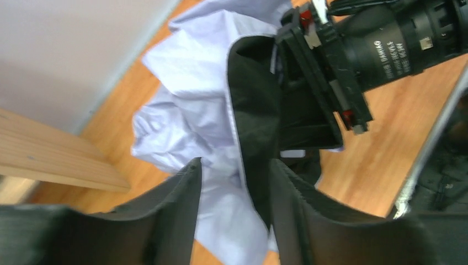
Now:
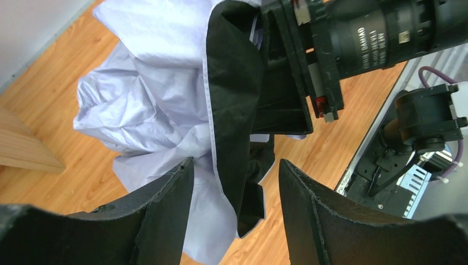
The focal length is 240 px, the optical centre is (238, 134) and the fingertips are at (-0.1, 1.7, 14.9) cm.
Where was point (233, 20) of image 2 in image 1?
[249, 54]
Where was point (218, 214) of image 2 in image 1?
[254, 228]
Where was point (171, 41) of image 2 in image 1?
[201, 77]
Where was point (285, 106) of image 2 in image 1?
[312, 123]
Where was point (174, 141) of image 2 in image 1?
[213, 161]
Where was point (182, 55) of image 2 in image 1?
[210, 88]
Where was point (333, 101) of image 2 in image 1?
[359, 114]
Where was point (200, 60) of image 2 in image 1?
[223, 91]
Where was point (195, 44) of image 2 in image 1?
[219, 78]
